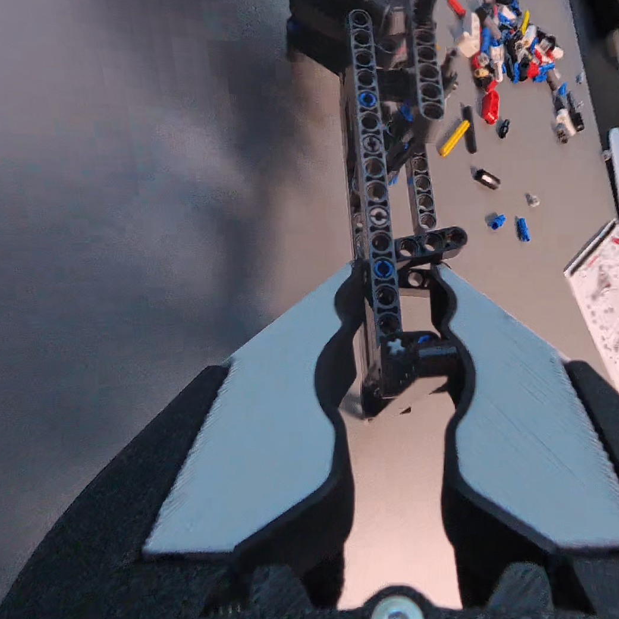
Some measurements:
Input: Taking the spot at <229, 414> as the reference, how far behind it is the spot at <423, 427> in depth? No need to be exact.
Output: Around 12 cm, I think.
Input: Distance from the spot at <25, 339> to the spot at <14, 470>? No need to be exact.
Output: Around 3 cm.
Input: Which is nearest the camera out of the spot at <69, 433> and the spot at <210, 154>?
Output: the spot at <69, 433>
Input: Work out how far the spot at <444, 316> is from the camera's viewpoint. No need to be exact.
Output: It's roughly 11 cm from the lens.
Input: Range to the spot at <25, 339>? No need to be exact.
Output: The spot at <25, 339> sits about 14 cm away.
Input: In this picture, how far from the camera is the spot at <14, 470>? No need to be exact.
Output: Its depth is about 13 cm.
